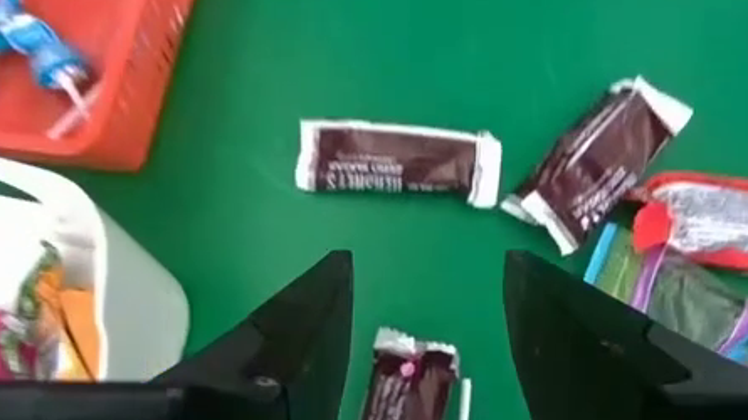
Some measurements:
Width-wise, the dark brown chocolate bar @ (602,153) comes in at 3.0 cm.
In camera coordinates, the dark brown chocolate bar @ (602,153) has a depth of 20.3 cm.
